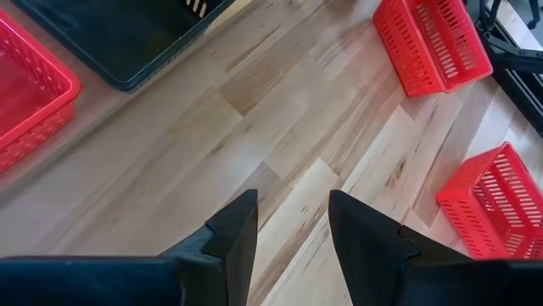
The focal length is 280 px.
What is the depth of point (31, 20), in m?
0.19
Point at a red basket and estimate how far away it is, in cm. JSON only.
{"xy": [453, 65], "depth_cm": 40.8}
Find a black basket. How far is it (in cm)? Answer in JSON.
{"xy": [146, 28], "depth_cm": 23.0}
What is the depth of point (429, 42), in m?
0.42
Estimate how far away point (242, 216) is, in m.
0.08
